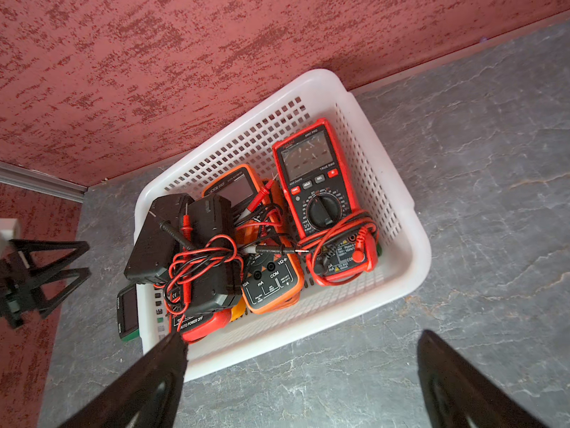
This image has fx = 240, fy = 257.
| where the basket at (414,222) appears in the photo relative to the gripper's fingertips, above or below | Above |
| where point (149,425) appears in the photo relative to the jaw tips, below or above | Below |
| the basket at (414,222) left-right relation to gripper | Right |
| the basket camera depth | 21.5 cm |
